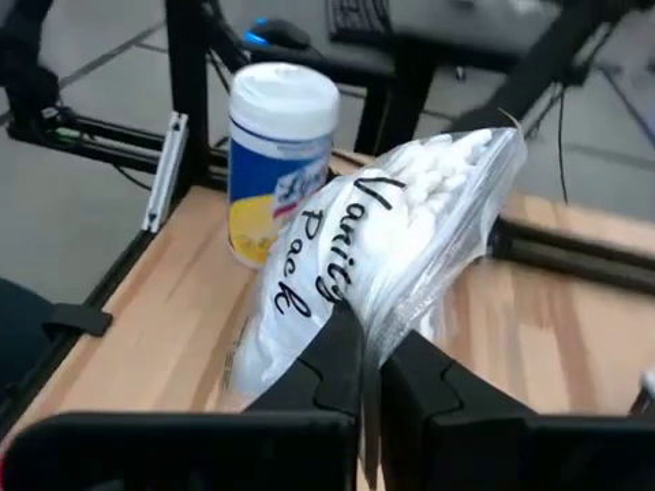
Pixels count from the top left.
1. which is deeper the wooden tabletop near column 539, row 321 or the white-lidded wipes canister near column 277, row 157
Depth comparison of the wooden tabletop near column 539, row 321 and the white-lidded wipes canister near column 277, row 157: the farther is the wooden tabletop.
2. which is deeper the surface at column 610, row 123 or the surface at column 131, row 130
Depth comparison of the surface at column 610, row 123 and the surface at column 131, row 130: the farther is the surface at column 610, row 123.
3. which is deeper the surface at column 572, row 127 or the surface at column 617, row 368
Depth comparison of the surface at column 572, row 127 and the surface at column 617, row 368: the farther is the surface at column 572, row 127.
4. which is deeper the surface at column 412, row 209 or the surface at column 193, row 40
Depth comparison of the surface at column 412, row 209 and the surface at column 193, row 40: the farther is the surface at column 193, row 40.
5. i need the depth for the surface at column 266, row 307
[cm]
Along the camera's viewing axis, the surface at column 266, row 307 is 12.4 centimeters out.
